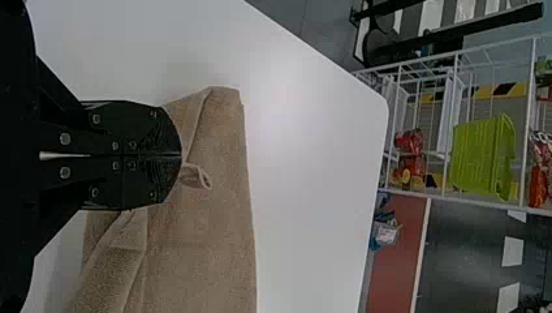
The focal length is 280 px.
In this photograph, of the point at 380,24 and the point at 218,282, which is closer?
the point at 218,282

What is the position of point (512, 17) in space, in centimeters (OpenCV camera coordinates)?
(119.5, -69.6, 141.4)

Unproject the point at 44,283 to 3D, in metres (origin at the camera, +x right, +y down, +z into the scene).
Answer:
(-0.209, 0.116, 0.252)

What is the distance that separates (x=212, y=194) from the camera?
34.9 centimetres

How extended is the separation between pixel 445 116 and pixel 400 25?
1.069 metres

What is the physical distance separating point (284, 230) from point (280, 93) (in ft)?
0.686

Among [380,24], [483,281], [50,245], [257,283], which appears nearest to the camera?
[50,245]

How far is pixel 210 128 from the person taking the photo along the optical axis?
339 millimetres

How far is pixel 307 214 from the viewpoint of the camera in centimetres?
46.8

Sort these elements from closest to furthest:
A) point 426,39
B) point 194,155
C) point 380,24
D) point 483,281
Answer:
point 194,155, point 426,39, point 380,24, point 483,281

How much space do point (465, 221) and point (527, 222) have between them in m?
4.448

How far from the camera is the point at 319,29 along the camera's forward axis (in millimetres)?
1695

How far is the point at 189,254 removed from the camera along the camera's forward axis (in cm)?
33.5

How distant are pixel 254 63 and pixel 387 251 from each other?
7.576ft

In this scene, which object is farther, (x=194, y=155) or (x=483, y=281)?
(x=483, y=281)

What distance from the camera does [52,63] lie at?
9.74 inches

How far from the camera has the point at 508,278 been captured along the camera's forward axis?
17.450 feet

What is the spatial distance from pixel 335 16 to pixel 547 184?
4.570ft

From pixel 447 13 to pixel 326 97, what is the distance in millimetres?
3372

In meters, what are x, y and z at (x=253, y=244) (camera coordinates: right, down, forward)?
(-0.032, 0.124, 0.391)

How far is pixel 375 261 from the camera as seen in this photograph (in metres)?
2.177

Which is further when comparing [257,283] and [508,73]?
[508,73]

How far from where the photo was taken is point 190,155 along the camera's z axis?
12.90 inches
